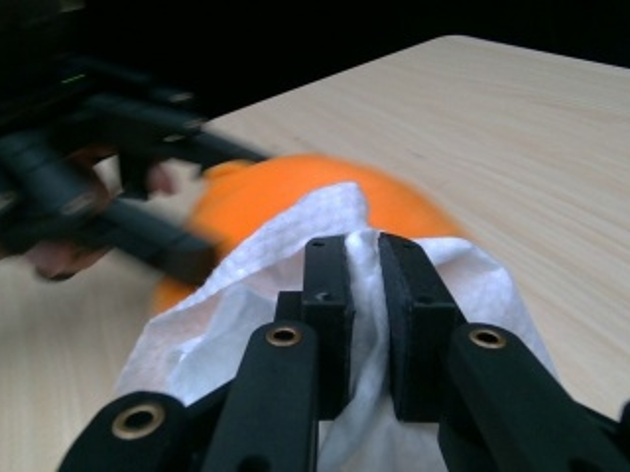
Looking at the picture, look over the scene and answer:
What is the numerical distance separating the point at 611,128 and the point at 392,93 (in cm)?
21.0

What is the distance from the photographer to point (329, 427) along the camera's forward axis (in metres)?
0.07

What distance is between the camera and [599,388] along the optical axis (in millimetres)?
183

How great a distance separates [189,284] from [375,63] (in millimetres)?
491

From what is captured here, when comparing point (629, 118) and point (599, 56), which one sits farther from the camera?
point (599, 56)

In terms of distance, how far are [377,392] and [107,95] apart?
18.3cm

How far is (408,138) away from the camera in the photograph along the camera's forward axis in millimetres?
380

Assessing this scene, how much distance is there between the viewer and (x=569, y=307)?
8.53 inches

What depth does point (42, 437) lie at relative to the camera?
0.677 feet

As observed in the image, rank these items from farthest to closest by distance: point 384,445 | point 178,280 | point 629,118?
point 629,118, point 178,280, point 384,445

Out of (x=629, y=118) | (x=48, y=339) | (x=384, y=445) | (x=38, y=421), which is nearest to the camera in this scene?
(x=384, y=445)

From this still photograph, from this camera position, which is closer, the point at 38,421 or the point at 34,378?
the point at 38,421

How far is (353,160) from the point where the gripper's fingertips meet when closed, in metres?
0.27

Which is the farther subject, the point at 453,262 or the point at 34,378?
the point at 34,378

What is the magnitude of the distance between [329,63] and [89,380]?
68.7 cm

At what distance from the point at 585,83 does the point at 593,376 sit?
0.34m

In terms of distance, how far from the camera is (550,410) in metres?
0.05

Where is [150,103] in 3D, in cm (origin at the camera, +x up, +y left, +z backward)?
(6.1, 7.5, -19.6)

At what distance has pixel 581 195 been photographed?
0.928ft

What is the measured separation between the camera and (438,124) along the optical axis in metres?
0.39

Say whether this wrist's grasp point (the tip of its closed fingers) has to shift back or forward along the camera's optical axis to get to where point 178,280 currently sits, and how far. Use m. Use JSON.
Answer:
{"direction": "forward", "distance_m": 0.024}

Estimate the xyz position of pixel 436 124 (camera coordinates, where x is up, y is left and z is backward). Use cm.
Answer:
(10.3, -11.2, -39.4)

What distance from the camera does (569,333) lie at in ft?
0.67

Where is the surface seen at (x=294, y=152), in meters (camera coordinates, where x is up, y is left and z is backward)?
(0.077, 0.019, -0.393)

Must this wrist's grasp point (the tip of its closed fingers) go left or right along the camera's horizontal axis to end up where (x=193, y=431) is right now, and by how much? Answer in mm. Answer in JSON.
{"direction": "left", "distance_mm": 26}

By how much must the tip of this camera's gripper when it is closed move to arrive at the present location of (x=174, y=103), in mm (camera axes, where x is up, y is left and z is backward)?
(68, 74, -85)

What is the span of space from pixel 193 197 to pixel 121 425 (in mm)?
319
